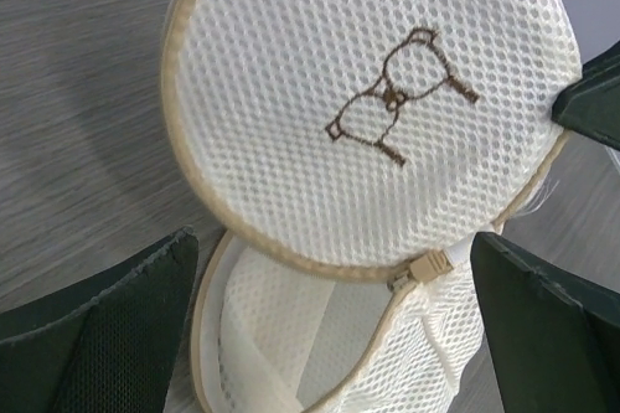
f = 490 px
> Robot, how far forward along the gripper's pointing direction is the laundry bag at (368, 57) from your fingertips? I need it in centimetres.
Roughly 6.5 cm.
> Give the horizontal offset in the image from the fingertips to the laundry bag at (368, 57). I need it in centimetres.
Right: 1.1 cm.
